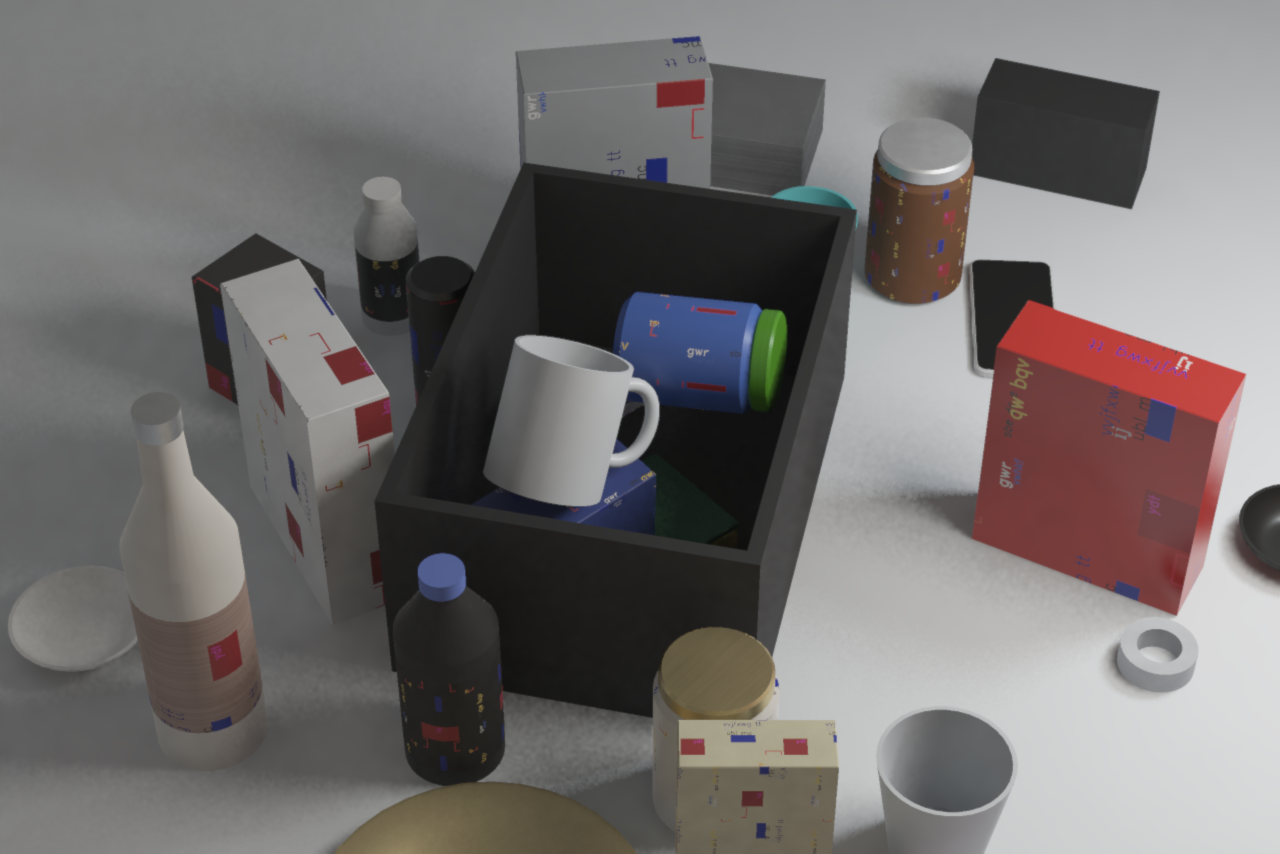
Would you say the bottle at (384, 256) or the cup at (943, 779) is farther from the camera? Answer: the bottle
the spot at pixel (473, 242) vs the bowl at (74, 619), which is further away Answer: the spot at pixel (473, 242)
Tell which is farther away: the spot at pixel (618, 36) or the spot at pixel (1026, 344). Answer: the spot at pixel (618, 36)
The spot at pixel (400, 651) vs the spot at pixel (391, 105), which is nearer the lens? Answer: the spot at pixel (400, 651)
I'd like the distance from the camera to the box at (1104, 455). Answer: 1.74 m
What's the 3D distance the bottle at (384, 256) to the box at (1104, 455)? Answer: 0.60 m
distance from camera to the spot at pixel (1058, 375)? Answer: 1.72 m
